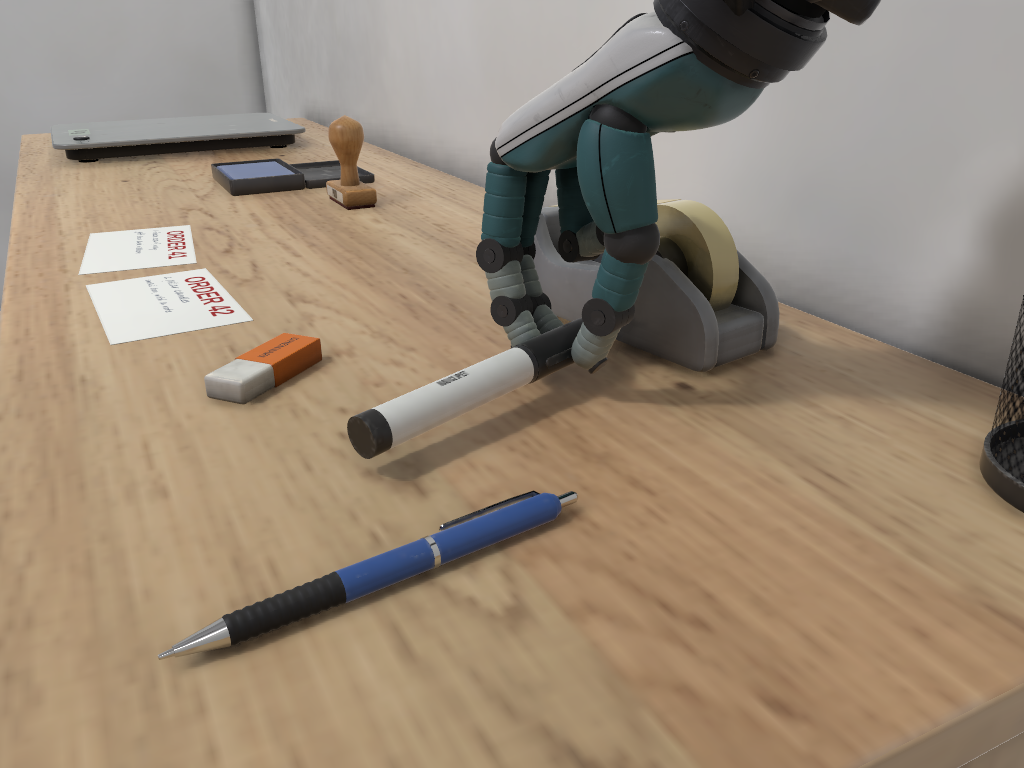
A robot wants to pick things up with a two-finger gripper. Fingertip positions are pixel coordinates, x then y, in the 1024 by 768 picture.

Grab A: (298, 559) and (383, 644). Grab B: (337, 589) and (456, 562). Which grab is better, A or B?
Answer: A

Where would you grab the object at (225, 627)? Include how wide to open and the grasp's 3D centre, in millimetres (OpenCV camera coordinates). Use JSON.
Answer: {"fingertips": [[375, 552], [422, 600]], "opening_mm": 30, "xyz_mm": [-35, 59, 266]}

